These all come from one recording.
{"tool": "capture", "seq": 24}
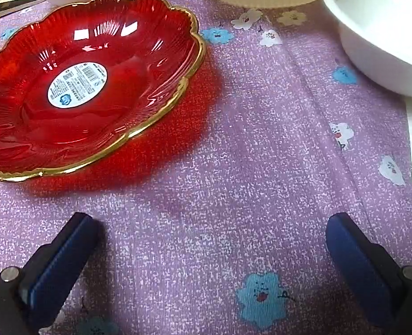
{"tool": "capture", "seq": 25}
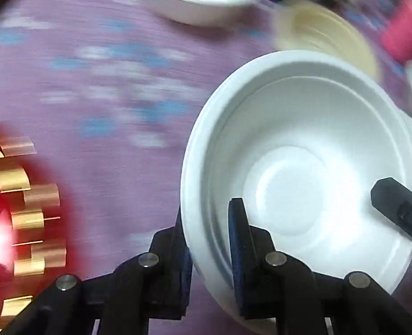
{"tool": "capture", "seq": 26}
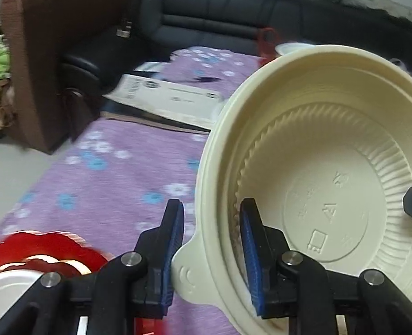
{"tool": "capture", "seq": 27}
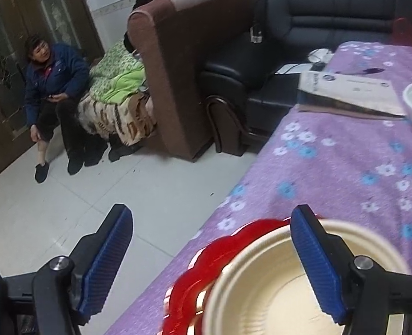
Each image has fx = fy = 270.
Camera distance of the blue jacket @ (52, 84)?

1697mm

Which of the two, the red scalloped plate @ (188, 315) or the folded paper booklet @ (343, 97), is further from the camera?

The folded paper booklet

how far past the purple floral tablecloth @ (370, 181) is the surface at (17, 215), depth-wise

1325mm

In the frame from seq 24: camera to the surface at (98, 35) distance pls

171mm

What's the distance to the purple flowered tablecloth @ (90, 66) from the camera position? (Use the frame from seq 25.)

248mm

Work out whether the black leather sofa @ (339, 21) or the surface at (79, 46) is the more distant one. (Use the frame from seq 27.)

The surface at (79, 46)

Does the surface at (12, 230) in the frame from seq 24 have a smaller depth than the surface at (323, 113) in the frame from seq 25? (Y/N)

Y

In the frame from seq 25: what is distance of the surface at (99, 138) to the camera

220mm

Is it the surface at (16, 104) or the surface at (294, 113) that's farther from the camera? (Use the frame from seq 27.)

The surface at (16, 104)

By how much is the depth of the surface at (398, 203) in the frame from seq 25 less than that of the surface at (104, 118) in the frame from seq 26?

305mm

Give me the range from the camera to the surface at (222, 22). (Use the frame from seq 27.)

1354mm

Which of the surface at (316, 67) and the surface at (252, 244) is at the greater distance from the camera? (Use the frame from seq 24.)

The surface at (316, 67)

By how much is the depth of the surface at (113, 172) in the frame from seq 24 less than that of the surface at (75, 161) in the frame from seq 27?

1714mm

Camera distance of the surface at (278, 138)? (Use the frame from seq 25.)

149mm

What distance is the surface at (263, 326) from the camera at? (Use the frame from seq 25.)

93mm

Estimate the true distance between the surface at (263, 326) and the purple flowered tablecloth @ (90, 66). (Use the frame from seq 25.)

265mm

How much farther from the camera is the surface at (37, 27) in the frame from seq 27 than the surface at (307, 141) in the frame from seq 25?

1981mm

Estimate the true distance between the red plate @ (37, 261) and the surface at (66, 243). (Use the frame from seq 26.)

34mm

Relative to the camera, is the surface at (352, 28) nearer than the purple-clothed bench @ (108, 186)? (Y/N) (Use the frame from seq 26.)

N

